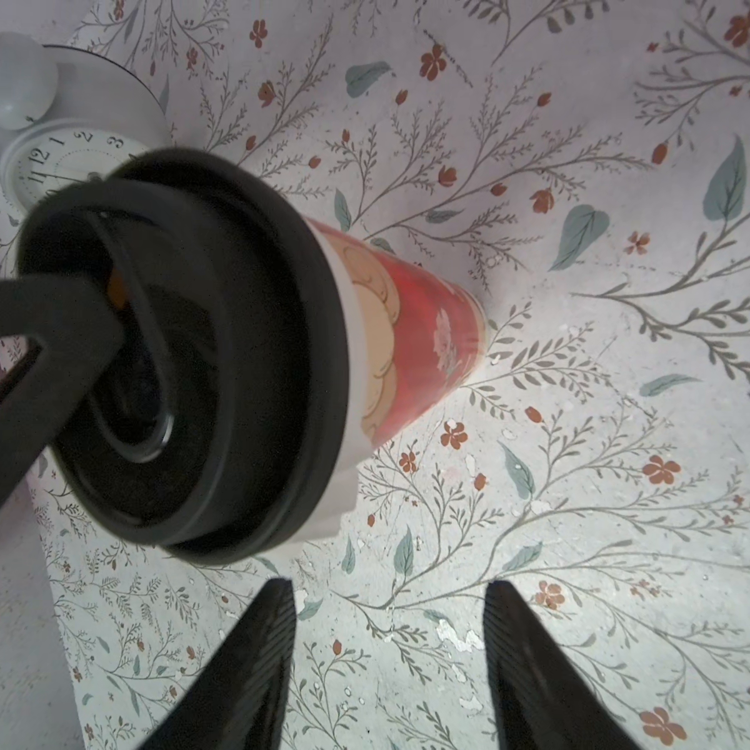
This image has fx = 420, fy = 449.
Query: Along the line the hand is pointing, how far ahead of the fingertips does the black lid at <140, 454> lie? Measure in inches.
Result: approximately 0.2 inches
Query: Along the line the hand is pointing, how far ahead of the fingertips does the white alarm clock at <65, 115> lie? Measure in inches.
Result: approximately 8.7 inches
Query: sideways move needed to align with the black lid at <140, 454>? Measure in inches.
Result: 2.0 inches left
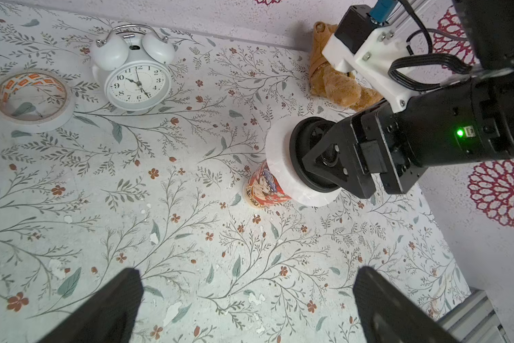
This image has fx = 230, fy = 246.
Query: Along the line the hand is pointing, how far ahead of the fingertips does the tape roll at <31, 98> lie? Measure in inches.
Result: approximately 11.2 inches
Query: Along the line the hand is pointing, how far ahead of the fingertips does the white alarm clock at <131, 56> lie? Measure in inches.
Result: approximately 10.9 inches
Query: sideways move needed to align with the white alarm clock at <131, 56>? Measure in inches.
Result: 6.6 inches left
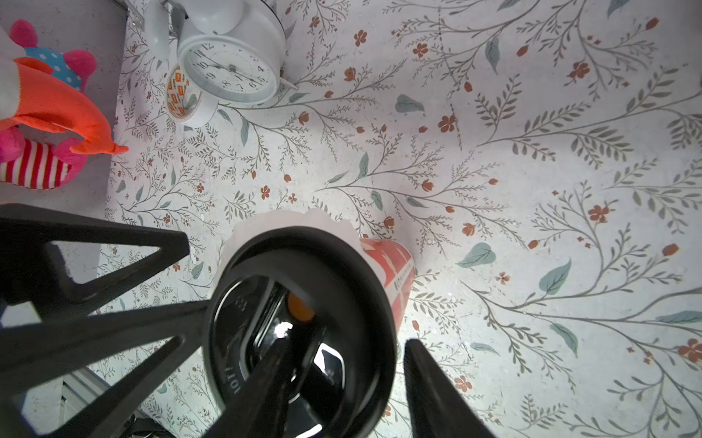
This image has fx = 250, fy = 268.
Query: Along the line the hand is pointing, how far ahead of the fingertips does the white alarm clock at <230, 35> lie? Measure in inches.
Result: approximately 8.3 inches
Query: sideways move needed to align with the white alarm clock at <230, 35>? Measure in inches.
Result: 4.4 inches left
